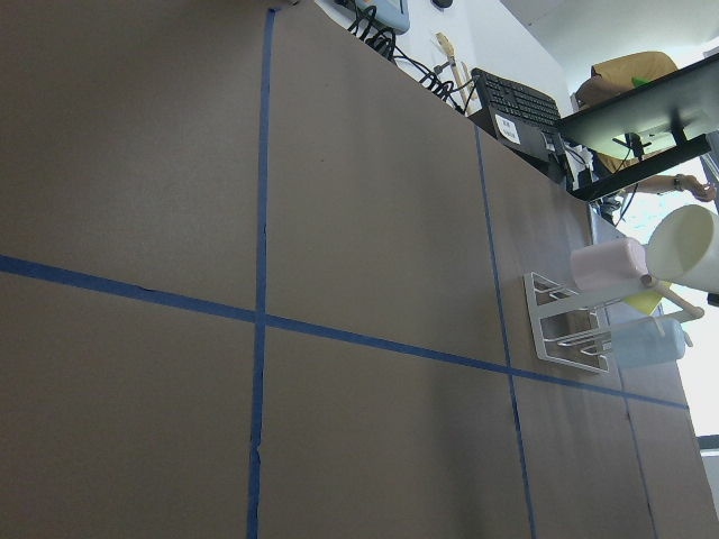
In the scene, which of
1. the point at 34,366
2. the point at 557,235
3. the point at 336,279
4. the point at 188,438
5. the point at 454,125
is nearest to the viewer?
the point at 34,366

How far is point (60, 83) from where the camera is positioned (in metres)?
0.370

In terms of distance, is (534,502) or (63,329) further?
(534,502)

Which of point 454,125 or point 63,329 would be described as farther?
point 454,125

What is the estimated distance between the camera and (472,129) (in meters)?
0.830

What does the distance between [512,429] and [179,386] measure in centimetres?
44.6

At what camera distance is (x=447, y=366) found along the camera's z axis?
59.6 centimetres

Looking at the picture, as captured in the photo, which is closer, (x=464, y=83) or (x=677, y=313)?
(x=677, y=313)

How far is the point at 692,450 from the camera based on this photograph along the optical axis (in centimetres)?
114.7

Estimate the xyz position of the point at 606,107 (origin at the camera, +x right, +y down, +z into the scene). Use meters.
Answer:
(0.459, -0.309, 0.973)

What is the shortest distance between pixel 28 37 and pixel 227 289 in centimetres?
22.5

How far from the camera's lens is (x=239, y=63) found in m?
0.503

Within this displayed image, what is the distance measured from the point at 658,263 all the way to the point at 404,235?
11.26 inches

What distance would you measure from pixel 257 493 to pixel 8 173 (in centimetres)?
27.5

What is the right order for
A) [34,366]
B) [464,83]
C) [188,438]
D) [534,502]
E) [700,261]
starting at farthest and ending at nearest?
[464,83] → [534,502] → [700,261] → [188,438] → [34,366]

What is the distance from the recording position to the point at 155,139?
16.24 inches

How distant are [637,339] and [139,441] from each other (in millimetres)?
663

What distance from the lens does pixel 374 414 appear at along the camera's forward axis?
49.3 centimetres

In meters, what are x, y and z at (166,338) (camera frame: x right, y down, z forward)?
(-0.137, 0.047, 0.371)

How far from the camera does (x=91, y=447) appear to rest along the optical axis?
31.6 cm

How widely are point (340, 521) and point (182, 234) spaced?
0.872 ft

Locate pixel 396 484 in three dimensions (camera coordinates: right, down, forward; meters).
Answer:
(0.033, 0.197, 0.486)

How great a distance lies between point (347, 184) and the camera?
22.30 inches
